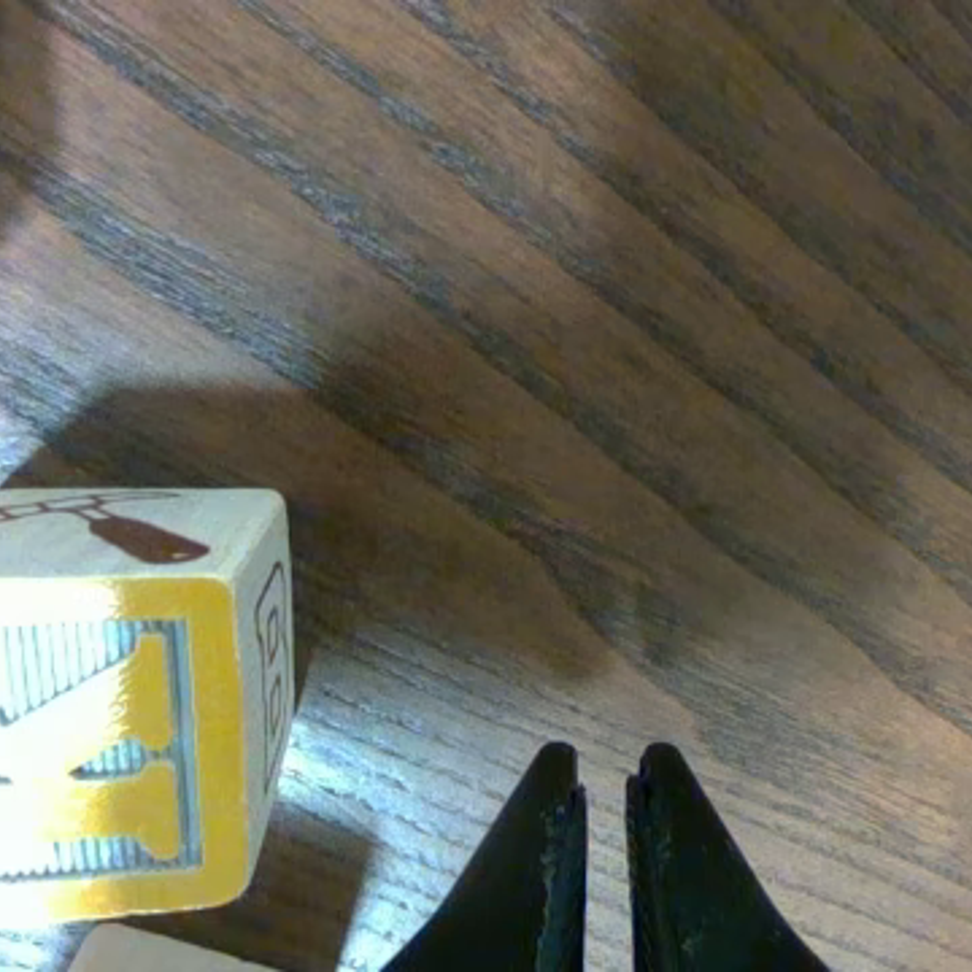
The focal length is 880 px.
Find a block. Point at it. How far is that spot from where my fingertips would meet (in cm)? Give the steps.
Where the fingertips would meet: pixel (591, 797), depth: about 9.5 cm
Block: pixel (49, 643), depth: about 6.6 cm
Forward = object depth - fingertip depth = 6.6 - 9.5 = -2.9 cm
Right of the fingertips: about -4.1 cm
Down from the fingertips: about -2.2 cm
Total distance = sqrt(forward^2 + right^2 + down^2) = sqrt((-2.9)^2 + (-4.1)^2 + (-2.2)^2) = 5.5 cm
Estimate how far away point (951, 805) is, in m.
0.12
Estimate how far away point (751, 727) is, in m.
0.12
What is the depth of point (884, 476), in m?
0.11
